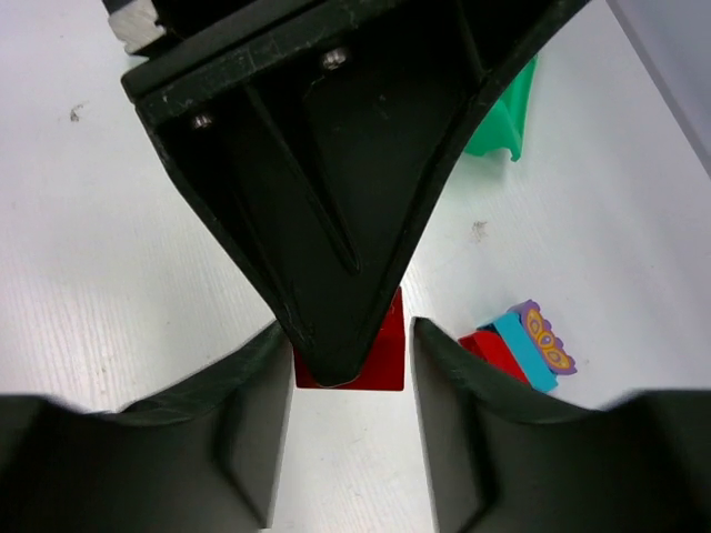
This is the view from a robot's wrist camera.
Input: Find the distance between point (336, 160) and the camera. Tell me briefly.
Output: Approximately 3.8 inches.
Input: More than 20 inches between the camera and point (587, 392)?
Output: Nope
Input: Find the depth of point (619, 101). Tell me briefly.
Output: It's roughly 17.4 inches from the lens.
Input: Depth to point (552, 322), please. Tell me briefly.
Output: Around 14.3 inches.
